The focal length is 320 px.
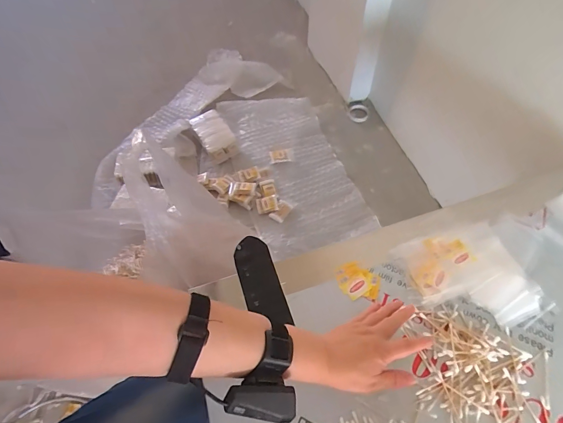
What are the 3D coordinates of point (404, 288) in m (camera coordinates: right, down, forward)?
(0.190, 0.119, 0.497)

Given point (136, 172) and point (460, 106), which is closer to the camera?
point (136, 172)

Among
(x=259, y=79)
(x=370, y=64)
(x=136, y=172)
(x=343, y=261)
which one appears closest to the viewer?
(x=136, y=172)

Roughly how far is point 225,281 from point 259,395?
0.217m

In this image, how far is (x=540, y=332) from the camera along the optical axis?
0.458m

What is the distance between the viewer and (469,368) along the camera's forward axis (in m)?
0.426

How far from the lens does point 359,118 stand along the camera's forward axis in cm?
130.9

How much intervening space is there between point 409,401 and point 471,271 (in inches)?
8.35

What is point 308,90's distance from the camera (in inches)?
56.04

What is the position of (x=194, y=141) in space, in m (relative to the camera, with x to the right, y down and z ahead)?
(-0.343, -0.278, 1.265)

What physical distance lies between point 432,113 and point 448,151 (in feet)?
0.473

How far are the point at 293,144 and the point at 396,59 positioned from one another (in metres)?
0.482

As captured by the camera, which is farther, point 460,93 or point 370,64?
point 370,64

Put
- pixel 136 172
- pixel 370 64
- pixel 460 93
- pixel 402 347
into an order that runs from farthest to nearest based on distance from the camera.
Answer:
pixel 370 64 > pixel 460 93 > pixel 136 172 > pixel 402 347

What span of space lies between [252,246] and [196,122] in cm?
83.3

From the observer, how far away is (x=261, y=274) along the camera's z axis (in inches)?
20.61

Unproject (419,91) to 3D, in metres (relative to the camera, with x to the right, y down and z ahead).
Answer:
(0.484, -0.420, 1.125)

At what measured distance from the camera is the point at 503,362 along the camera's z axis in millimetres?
434

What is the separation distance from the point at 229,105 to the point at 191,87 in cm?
22.4

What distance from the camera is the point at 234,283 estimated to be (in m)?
0.515

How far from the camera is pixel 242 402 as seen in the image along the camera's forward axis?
31.6 centimetres

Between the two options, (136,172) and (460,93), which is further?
(460,93)

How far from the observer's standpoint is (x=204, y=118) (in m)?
1.208
